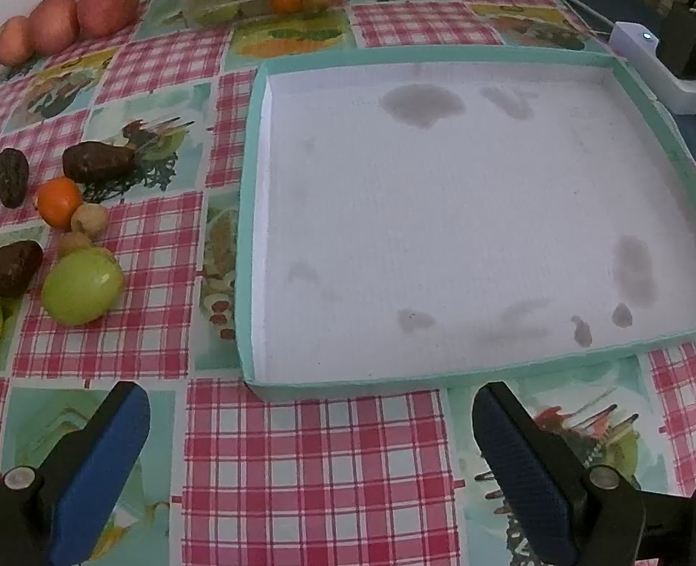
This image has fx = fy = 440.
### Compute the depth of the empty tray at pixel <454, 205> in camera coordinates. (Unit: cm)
24.6 cm

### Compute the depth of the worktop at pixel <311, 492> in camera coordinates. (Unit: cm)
17.6 cm

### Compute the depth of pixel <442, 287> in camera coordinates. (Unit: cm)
22.2 cm

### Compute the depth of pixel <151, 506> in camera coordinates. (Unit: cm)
17.2 cm

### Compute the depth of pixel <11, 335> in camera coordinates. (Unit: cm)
21.8 cm

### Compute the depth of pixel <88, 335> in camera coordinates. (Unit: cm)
21.8 cm

